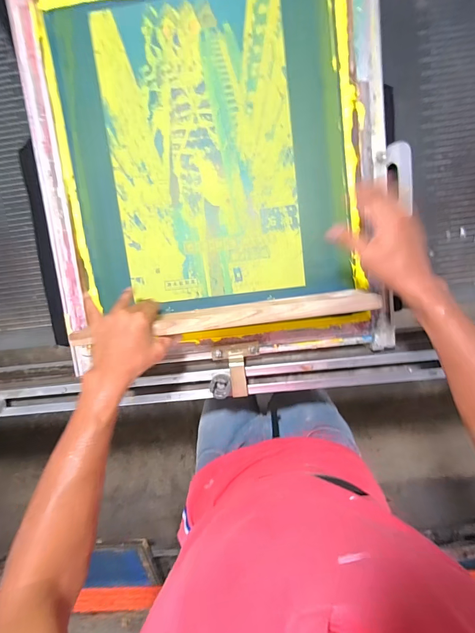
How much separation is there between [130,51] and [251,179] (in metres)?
0.279

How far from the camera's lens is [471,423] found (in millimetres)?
361

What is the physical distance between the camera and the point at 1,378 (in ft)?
2.104

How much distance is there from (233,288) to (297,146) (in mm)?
259

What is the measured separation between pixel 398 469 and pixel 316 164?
54.09 inches

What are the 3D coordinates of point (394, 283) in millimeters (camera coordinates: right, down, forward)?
(189, -40, 396)

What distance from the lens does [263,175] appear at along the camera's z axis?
0.552 m

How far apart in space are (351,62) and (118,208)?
439 mm

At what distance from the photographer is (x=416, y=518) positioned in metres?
1.358

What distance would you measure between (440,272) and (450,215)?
9.4 centimetres

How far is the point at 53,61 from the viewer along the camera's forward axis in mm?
533

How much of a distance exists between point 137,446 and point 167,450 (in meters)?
0.139

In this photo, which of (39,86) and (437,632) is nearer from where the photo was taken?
(437,632)

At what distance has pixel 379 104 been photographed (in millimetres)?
500

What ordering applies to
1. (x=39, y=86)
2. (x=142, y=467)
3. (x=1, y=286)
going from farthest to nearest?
(x=142, y=467)
(x=1, y=286)
(x=39, y=86)

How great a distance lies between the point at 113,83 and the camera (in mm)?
540

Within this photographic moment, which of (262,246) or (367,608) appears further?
(262,246)

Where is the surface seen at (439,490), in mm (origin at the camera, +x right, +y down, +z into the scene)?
(810, 698, 1319)

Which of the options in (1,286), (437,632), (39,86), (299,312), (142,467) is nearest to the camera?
(437,632)

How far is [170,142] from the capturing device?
0.551 meters

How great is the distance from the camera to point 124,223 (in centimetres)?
57.6

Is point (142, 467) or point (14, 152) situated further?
point (142, 467)

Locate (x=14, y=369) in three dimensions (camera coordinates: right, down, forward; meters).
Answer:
(-0.435, 0.103, 0.641)
